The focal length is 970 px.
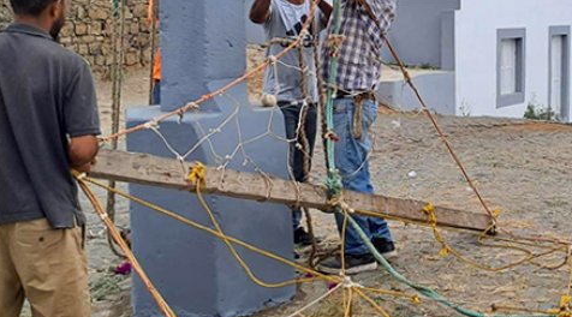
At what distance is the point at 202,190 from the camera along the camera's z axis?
428 centimetres

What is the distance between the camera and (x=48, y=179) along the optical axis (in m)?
3.48

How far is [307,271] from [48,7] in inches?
86.4

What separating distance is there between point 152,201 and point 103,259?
142 cm

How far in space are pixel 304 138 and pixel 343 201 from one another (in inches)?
38.3

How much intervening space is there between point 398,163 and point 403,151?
2.55ft

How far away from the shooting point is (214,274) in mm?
5027

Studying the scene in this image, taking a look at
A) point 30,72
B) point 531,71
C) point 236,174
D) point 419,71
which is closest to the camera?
point 30,72

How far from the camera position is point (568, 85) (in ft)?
66.8

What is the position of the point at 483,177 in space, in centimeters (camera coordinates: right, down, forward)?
(182, 17, 884)

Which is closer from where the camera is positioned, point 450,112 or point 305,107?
point 305,107

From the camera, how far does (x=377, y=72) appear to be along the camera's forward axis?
5.70 metres

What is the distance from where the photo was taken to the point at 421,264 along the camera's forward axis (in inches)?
232

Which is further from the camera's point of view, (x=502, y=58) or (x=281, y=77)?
(x=502, y=58)

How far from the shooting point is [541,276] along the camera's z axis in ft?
18.2

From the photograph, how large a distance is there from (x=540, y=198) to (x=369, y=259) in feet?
8.30

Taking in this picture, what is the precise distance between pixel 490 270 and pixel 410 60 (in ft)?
36.4

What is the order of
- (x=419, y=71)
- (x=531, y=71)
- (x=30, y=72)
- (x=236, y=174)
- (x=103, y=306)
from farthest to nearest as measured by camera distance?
(x=531, y=71), (x=419, y=71), (x=103, y=306), (x=236, y=174), (x=30, y=72)

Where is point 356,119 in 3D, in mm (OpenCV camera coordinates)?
(404, -224, 5548)

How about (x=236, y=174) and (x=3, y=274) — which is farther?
(x=236, y=174)

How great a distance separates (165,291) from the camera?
5.14 meters

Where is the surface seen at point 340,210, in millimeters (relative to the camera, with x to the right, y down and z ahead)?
(281, 268, 4977)

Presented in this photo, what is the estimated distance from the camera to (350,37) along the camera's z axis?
18.4 feet
